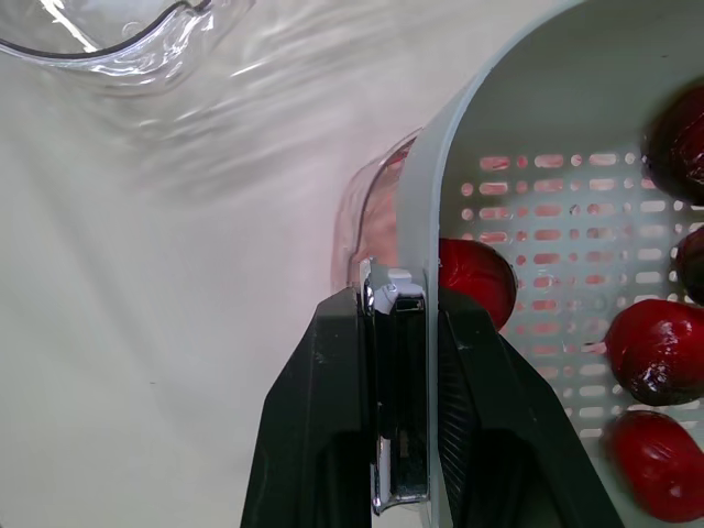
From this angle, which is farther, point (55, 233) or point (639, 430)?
point (55, 233)

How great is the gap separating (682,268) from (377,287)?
0.123 metres

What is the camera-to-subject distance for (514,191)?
0.137 meters

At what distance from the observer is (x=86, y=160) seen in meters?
0.187

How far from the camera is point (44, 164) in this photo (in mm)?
183

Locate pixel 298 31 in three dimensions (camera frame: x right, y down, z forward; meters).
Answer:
(-0.024, -0.107, 0.198)

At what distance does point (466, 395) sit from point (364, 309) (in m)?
0.025

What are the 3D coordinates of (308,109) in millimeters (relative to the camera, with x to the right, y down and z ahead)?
(-20, -73, 203)

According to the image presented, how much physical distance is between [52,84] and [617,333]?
23.6cm

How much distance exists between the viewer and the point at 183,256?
20.0 centimetres

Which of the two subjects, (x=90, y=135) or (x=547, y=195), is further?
(x=90, y=135)

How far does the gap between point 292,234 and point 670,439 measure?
0.163 meters

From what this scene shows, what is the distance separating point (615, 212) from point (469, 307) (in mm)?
93

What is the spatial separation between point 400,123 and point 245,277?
10.6cm

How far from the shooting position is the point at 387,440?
7.7cm

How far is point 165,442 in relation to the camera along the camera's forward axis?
21.0 centimetres

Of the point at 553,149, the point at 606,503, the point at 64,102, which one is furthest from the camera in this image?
the point at 64,102

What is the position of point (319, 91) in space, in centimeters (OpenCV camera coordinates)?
(-1.5, -8.1, 20.3)

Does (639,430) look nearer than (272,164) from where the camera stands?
Yes

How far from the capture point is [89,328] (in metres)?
0.196

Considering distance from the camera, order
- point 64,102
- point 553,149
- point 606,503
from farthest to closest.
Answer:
point 64,102
point 553,149
point 606,503

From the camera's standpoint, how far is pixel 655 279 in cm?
14.2

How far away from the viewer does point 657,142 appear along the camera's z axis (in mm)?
129
